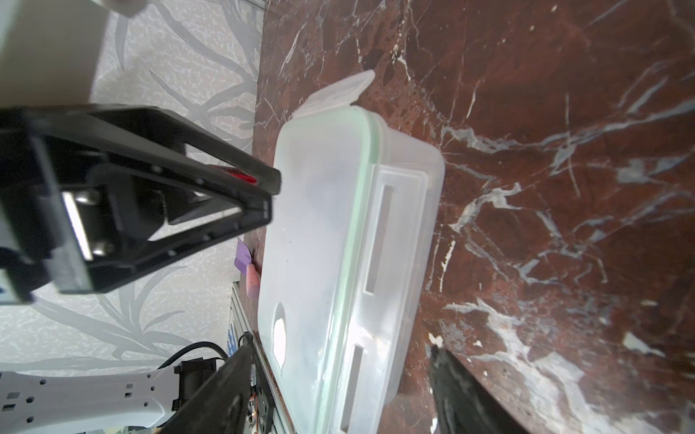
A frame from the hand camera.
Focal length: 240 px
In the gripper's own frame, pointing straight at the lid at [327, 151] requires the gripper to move up.
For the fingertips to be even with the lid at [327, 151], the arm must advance 8.3 cm.
